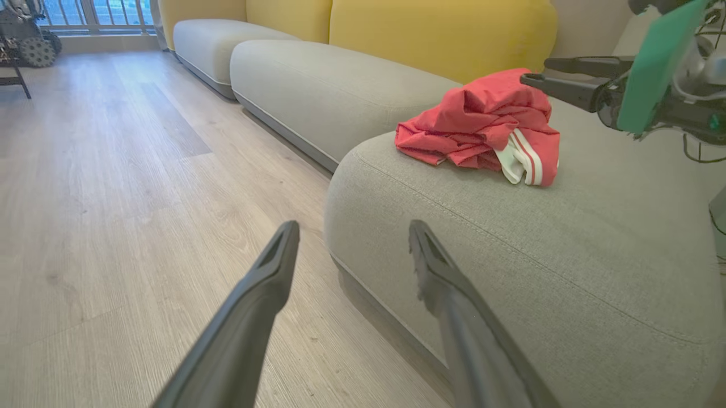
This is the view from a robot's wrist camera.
The actual distance between the surface at (584, 324) and the surface at (158, 32) is close to 145.6 in.
The actual distance between the surface at (136, 96) and the surface at (468, 46) is close to 69.0 in.
The actual distance between the surface at (304, 296) and the surface at (533, 58) is close to 44.3 in.
From the viewpoint of this photo, the surface at (398, 89) is 32.8 in away.
From the lens, the surface at (468, 46) is about 41.2 in away.
Seen from the camera, the surface at (136, 96) lies at a depth of 60.5 in.
